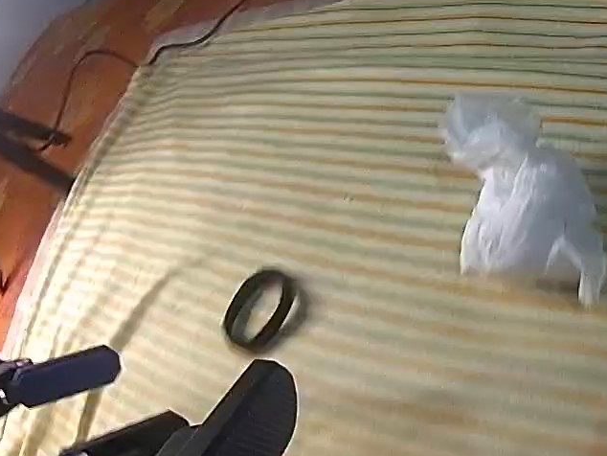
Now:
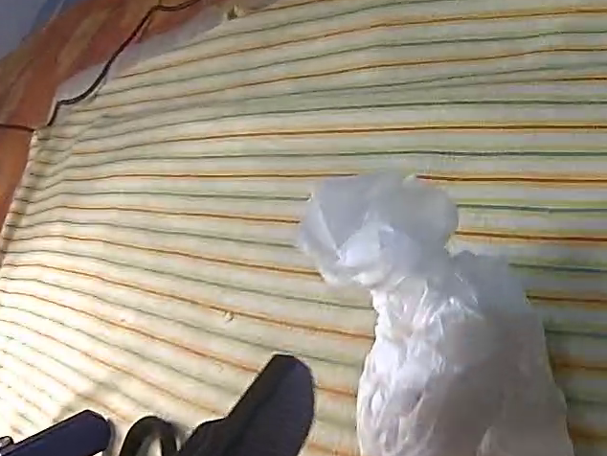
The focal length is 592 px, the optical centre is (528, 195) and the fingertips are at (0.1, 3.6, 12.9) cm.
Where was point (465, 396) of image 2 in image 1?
[546, 220]
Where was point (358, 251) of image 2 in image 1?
[483, 136]
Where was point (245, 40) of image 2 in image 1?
[363, 15]
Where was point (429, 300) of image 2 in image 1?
[528, 165]
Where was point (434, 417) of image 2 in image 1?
[525, 230]
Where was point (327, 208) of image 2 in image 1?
[464, 109]
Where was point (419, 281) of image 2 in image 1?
[522, 155]
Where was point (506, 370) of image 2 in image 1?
[572, 209]
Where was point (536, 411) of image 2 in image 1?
[587, 235]
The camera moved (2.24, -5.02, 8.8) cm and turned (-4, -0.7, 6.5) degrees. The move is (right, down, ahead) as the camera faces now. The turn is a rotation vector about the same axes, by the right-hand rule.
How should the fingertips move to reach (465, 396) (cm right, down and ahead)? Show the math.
Match in image 1: (546, 220)
Lens distortion: small
With the camera's turn undone = (546, 220) rotated by (4, 0.7, -6.5) degrees = (554, 176)
Disparity in y = 176 - 396 = -220 px
Pixels from centre = 176 - 195 = -19 px
Depth = (focal length × move down - pixels from centre × move ahead) / disparity = (592 × (-5.02) - (-19) × 8.8) / (-220) = (-2971.84 - (-167.2)) / (-220) = -2804.64 / (-220) = 12.7 cm
Right of the camera ≈ -1.4 cm
Down from the camera ≈ 4.5 cm
From the fingertips = (right, down, depth) - fingertips = (-1.4, 4.5, 12.7) - (0.1, 3.6, 12.9) = (-1.5, 0.9, -0.2) cm
Between the fingers? yes
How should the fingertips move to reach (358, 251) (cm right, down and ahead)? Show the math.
Match in image 1: (483, 136)
Lens distortion: small
With the camera's turn undone = (483, 136) rotated by (4, 0.7, -6.5) degrees = (481, 99)
Disparity in y = 99 - 251 = -152 px
Pixels from centre = 99 - 195 = -96 px
Depth = (focal length × move down - pixels from centre × move ahead) / disparity = (592 × (-5.02) - (-96) × 8.8) / (-152) = (-2971.84 - (-844.8)) / (-152) = -2127.04 / (-152) = 14.0 cm
Right of the camera = (x - centre x) × depth / focal length = (358 - 528) × 14.0 / 592 = -4.0 cm
Down from the camera = (y - centre y) × depth / focal length = (251 - 195) × 14.0 / 592 = 1.3 cm
From the fingertips = (right, down, depth) - fingertips = (-4.0, 1.3, 14.0) - (0.1, 3.6, 12.9) = (-4.1, -2.3, 1.1) cm
Between the fingers? no
